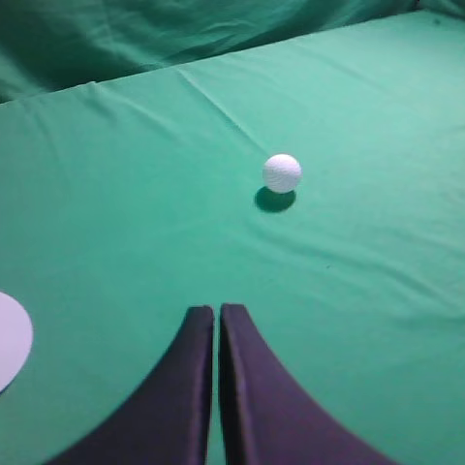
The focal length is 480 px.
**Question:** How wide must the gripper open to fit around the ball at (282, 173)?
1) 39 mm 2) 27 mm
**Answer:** 1

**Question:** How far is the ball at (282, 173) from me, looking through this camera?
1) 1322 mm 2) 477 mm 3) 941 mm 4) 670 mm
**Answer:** 2

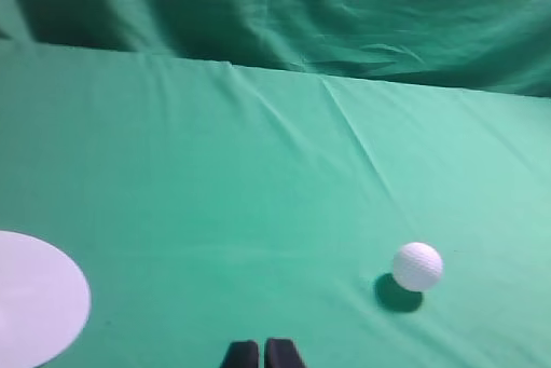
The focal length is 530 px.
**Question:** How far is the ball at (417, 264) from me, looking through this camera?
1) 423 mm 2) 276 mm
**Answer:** 1

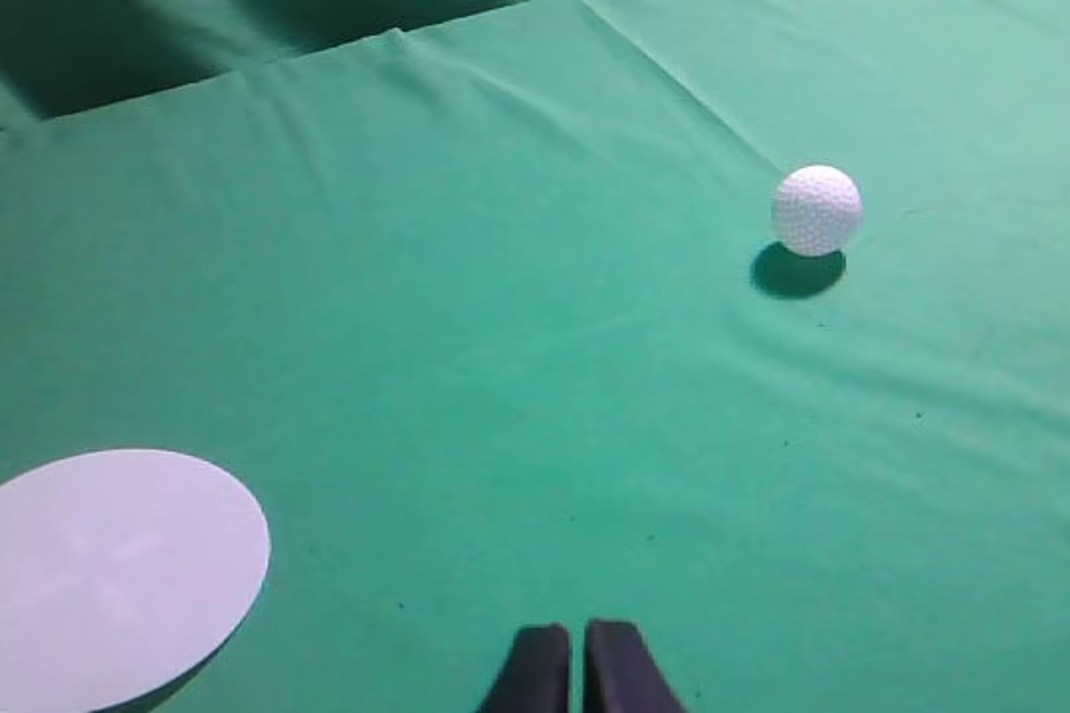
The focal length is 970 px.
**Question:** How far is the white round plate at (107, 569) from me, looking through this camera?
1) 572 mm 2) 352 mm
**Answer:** 2

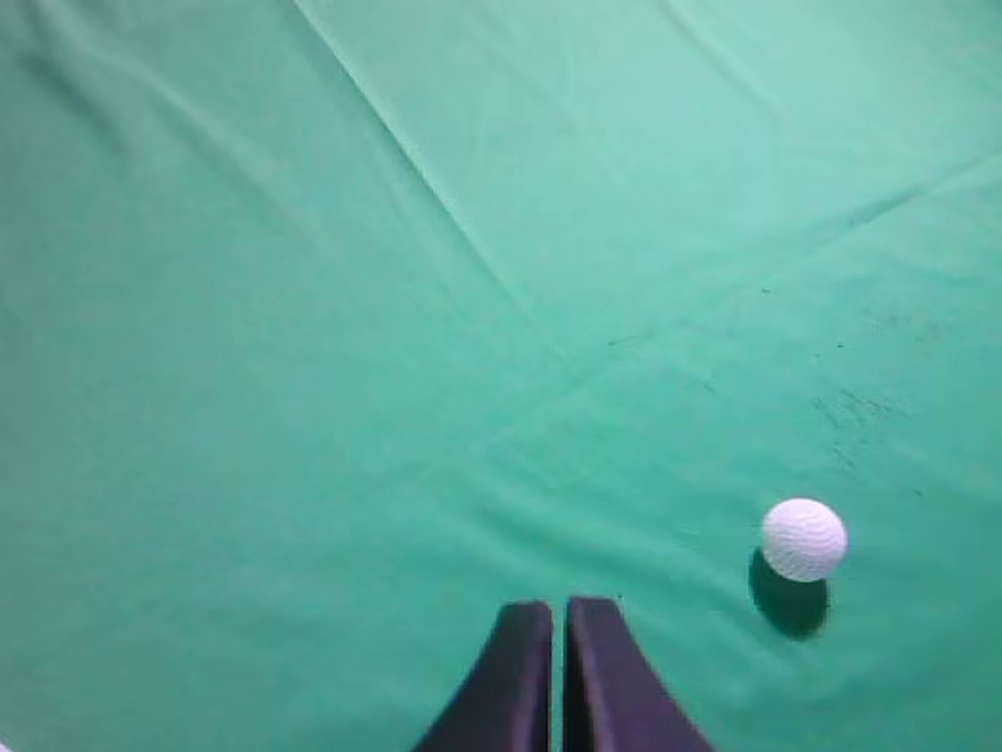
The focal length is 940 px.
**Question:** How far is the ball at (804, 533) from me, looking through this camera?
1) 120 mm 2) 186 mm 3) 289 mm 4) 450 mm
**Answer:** 4

